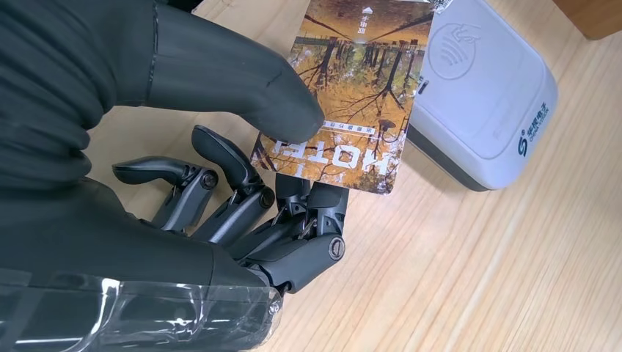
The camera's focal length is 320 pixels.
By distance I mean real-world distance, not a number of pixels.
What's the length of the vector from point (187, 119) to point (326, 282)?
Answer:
My estimate is 0.144 meters.
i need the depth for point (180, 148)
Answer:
That's 0.203 meters.
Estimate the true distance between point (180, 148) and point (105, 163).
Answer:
approx 0.044 meters
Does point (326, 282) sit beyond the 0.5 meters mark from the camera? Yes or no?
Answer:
No.
